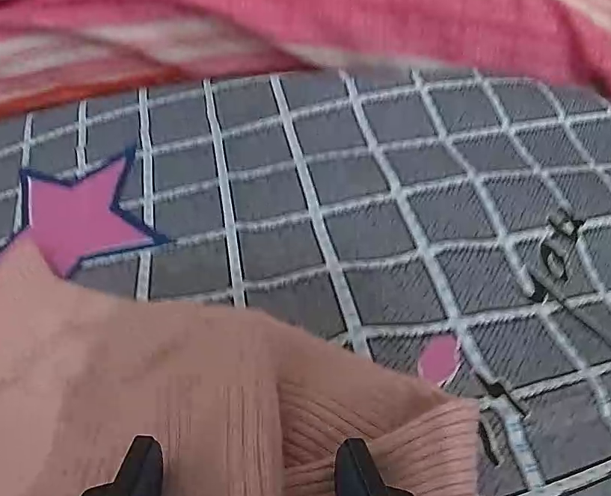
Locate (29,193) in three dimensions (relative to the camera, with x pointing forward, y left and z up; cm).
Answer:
(24.9, 16.8, 4.0)

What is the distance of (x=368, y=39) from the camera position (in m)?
0.29

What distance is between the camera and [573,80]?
0.29m

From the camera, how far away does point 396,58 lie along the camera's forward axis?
29.5 centimetres

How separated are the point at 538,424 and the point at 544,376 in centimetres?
2.4

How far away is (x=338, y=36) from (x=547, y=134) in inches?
5.74

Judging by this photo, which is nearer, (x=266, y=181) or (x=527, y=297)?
(x=527, y=297)

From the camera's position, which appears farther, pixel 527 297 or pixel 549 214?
pixel 549 214

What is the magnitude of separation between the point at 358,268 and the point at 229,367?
0.259ft

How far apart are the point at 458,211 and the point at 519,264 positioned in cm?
4.0

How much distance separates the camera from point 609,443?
121 mm

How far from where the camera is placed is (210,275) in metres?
0.20

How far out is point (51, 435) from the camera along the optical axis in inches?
4.64

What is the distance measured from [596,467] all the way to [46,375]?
0.19 metres

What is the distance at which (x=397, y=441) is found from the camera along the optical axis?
11.7cm

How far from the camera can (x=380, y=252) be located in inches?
7.96

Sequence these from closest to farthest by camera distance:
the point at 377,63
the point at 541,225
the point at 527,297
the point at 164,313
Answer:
the point at 164,313 < the point at 527,297 < the point at 541,225 < the point at 377,63

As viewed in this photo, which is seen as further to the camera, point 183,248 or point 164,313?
point 183,248

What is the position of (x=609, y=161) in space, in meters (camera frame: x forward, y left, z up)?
(0.232, -0.183, 0.060)

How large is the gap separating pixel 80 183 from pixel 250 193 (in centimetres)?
10.6

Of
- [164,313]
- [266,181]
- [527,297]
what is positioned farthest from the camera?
[266,181]

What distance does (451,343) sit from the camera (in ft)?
0.54

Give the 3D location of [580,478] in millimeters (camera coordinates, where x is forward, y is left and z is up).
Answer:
(113, -89, -66)
